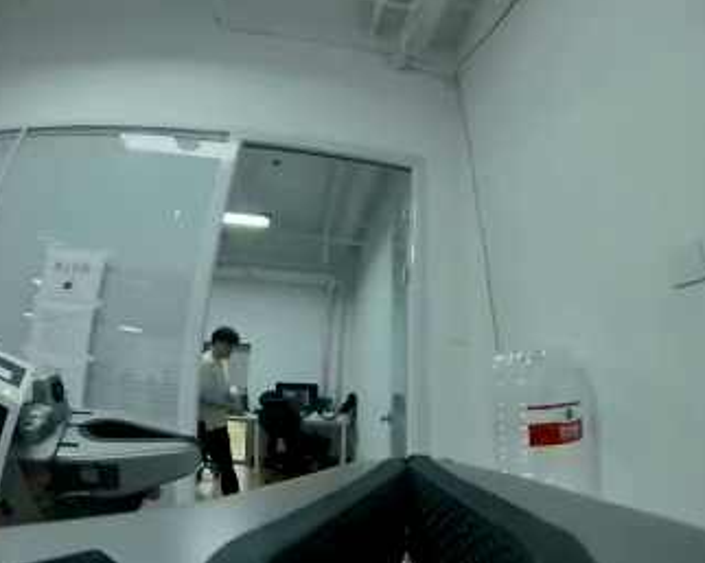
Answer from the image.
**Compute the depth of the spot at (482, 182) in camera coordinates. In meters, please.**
Somewhere near 1.469 m.

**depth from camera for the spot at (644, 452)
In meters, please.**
The depth is 0.544 m.

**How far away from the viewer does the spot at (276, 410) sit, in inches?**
Somewhere near 144.0 in.

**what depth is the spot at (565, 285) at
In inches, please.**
Maybe 35.4 in.

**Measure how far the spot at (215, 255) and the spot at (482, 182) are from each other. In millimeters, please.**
About 1256 mm.

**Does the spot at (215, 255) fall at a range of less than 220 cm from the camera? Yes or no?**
Yes

